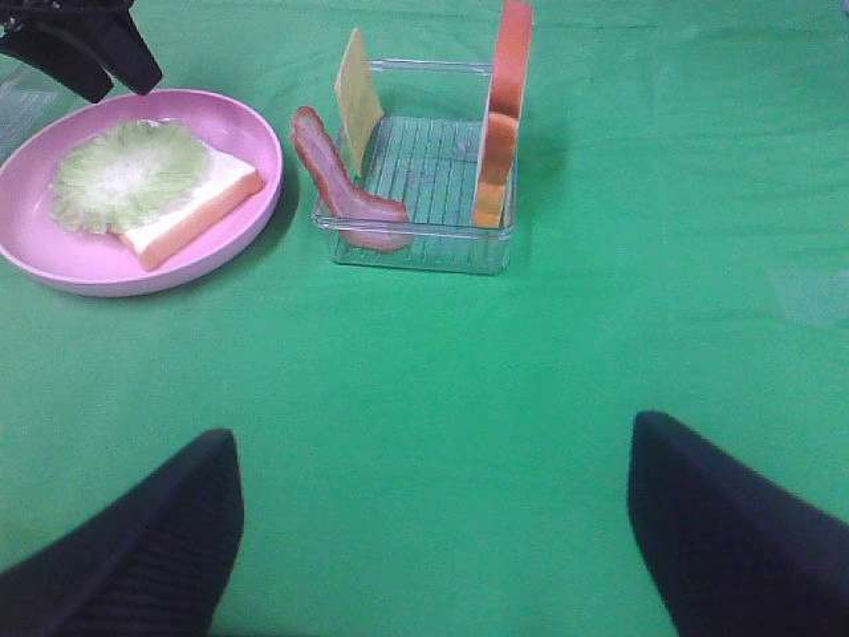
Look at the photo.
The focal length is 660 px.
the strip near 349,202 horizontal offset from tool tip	1.7 inches to the left.
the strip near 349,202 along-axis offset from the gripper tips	13.7 inches.
